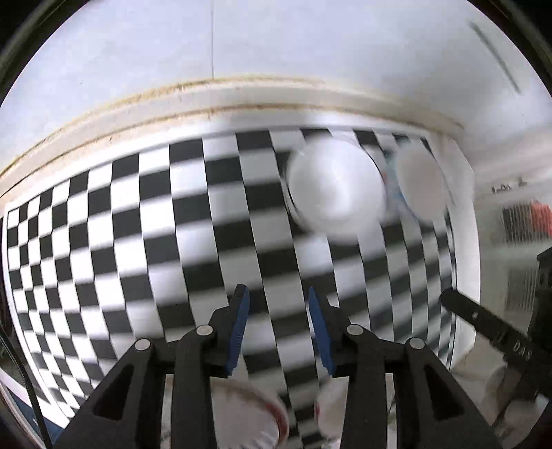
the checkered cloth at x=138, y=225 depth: 0.202 m
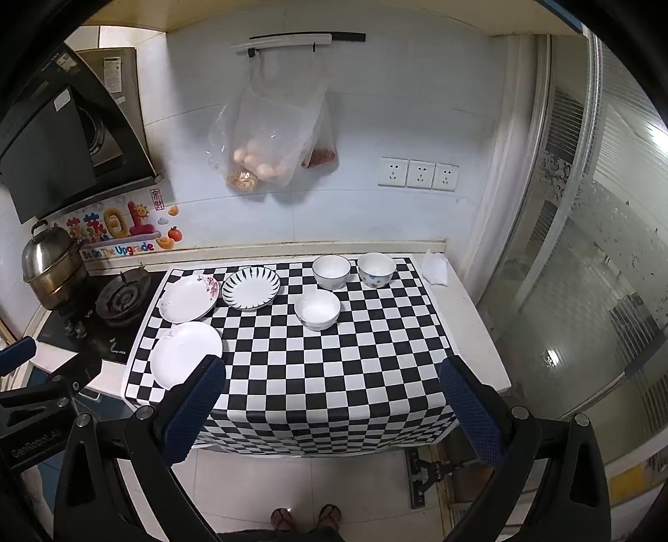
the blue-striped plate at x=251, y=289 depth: 0.732 m
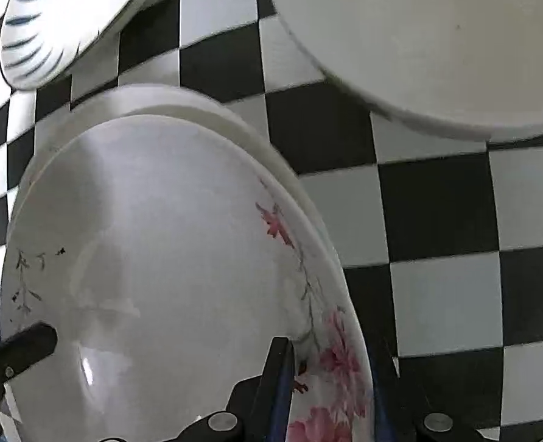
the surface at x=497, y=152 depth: 0.119 m
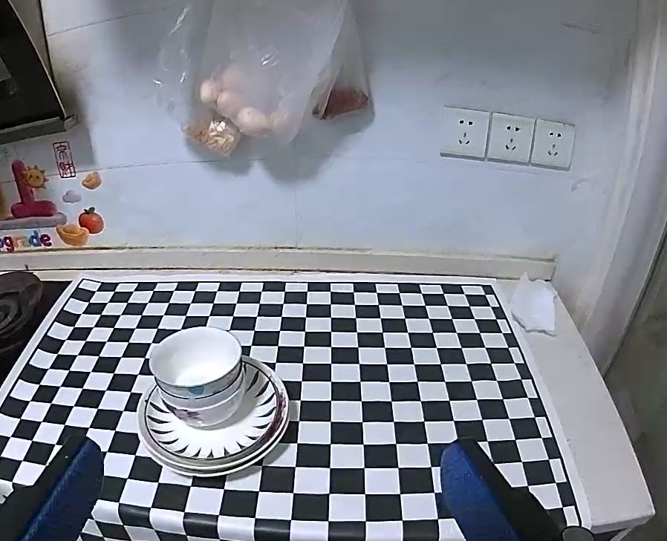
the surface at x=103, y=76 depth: 0.690 m
